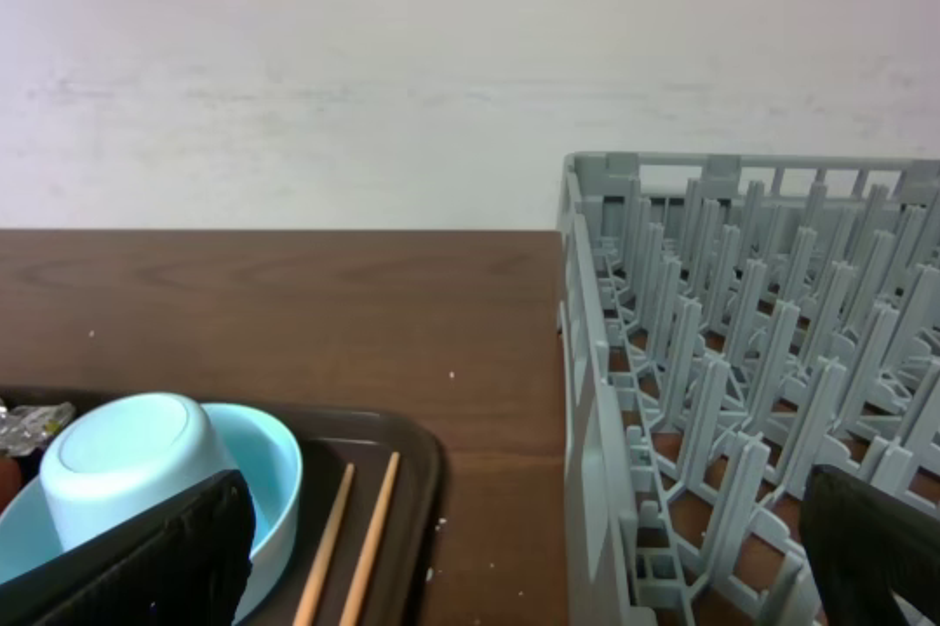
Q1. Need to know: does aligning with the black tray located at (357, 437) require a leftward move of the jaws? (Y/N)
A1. Y

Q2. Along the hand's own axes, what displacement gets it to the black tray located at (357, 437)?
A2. left 9.5 cm, down 13.8 cm, forward 20.4 cm

